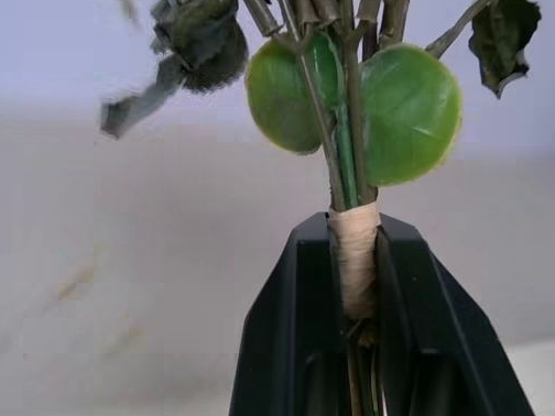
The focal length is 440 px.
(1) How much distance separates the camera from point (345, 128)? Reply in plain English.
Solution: The depth is 86 mm.
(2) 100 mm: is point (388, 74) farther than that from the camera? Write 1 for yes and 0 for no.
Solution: 0
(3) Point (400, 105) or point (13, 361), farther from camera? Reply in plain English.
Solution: Point (13, 361) lies farther out.
